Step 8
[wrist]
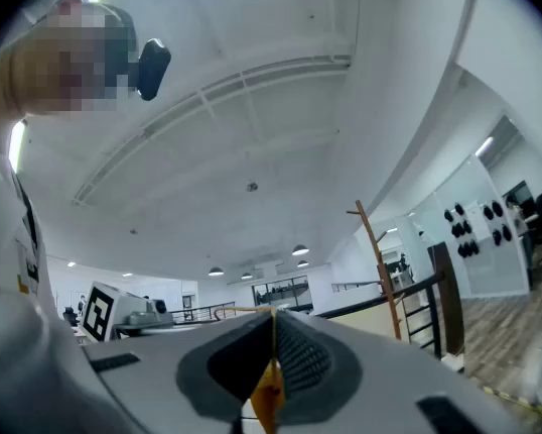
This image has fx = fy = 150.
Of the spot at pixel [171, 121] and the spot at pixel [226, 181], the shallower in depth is the spot at pixel [171, 121].
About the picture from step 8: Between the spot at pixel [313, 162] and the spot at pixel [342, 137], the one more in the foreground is the spot at pixel [342, 137].
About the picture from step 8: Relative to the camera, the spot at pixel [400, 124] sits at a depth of 1.1 m.
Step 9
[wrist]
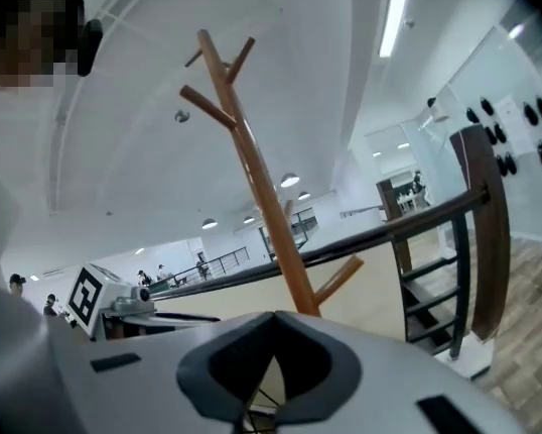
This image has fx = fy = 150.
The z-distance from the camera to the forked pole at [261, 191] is 0.2 m.
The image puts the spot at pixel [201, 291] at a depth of 0.7 m.
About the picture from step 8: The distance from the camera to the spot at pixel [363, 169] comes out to 2.1 m.
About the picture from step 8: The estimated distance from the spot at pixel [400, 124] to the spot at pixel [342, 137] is 1.4 m.
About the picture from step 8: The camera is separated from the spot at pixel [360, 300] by 2.1 m.
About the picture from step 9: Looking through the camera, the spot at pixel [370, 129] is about 2.5 m away.
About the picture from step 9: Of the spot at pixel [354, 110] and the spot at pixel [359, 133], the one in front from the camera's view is the spot at pixel [354, 110].
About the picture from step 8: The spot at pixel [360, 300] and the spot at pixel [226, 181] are 3.5 m apart.
